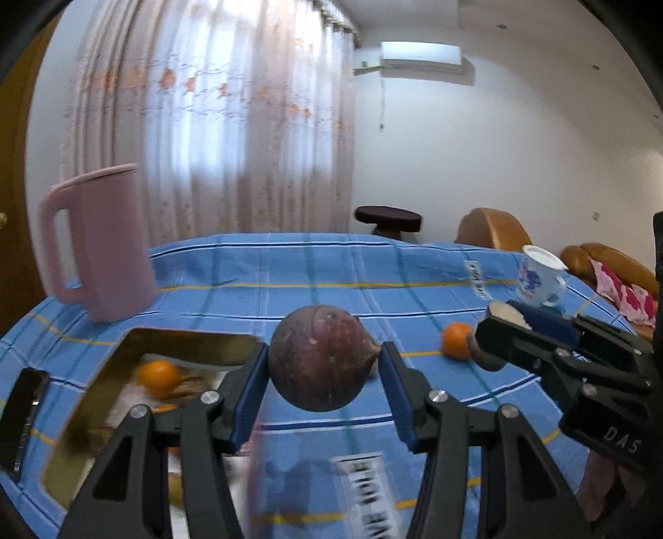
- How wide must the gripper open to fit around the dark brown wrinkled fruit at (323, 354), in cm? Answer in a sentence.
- The dark brown wrinkled fruit at (323, 354) is roughly 4.5 centimetres across.
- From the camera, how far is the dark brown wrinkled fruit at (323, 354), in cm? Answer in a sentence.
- The dark brown wrinkled fruit at (323, 354) appears at a camera distance of 9.6 centimetres.
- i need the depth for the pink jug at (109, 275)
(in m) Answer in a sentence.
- The camera sees the pink jug at (109, 275) at a depth of 0.254 metres.
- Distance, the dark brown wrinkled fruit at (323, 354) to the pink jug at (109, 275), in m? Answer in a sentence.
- The segment joining the dark brown wrinkled fruit at (323, 354) and the pink jug at (109, 275) has a length of 0.336 metres.
